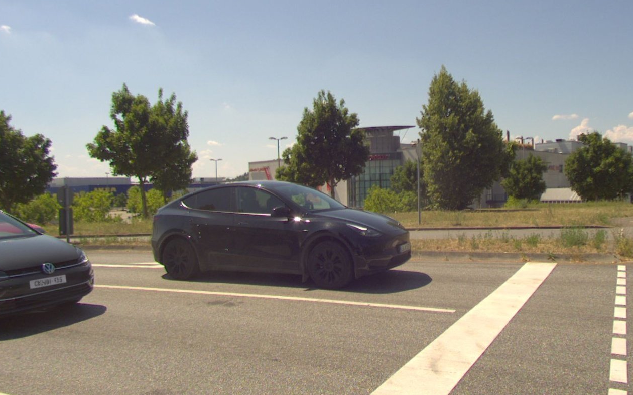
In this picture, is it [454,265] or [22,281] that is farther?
[454,265]

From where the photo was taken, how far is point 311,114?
111 feet

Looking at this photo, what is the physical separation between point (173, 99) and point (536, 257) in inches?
1091

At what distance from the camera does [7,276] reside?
6.14 m

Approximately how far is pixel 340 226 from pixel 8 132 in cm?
3986

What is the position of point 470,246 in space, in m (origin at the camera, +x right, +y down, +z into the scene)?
(3.24, 1.01, 10.32)

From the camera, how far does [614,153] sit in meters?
38.9

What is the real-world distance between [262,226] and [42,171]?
37.1 meters

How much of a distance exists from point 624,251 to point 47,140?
41696mm

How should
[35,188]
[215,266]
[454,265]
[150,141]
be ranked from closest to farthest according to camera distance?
[215,266] → [454,265] → [150,141] → [35,188]

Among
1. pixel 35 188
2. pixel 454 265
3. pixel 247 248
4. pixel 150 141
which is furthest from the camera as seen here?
pixel 35 188

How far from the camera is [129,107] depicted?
32.3 metres

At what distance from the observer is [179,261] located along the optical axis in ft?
28.6

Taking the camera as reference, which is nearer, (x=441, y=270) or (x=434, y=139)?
(x=441, y=270)

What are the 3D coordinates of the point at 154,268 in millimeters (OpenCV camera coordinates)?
(-2716, 1173, 8735)

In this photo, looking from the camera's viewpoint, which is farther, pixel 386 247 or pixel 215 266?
pixel 215 266

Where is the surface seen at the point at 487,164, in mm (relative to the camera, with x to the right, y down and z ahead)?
(10122, -1928, 28883)

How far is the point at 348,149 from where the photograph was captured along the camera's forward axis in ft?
106

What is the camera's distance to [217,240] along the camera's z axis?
829cm

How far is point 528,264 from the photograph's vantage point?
897cm

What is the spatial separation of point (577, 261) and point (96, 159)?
2805cm

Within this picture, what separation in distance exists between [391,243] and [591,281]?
306cm

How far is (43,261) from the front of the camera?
21.5 feet
